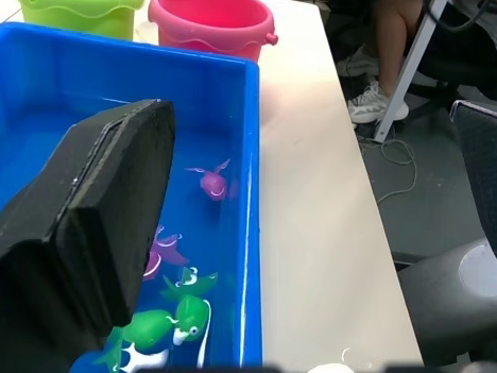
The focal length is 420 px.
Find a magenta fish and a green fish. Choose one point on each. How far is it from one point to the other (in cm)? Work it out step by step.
Magenta fish: at (164, 249), depth ≈ 25.6 cm
Green fish: at (192, 286), depth ≈ 24.1 cm
Gap across the image ≈ 2.7 cm
Depth gap = 25.6 - 24.1 = 1.5 cm
Total distance = √(gap across the image² + depth gap²) = √(2.7² + 1.5²) = 3.1 cm
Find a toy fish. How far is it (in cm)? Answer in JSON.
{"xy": [213, 183], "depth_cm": 30.7}
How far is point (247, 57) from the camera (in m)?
0.380
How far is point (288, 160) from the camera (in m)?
0.379
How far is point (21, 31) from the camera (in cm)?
30.7
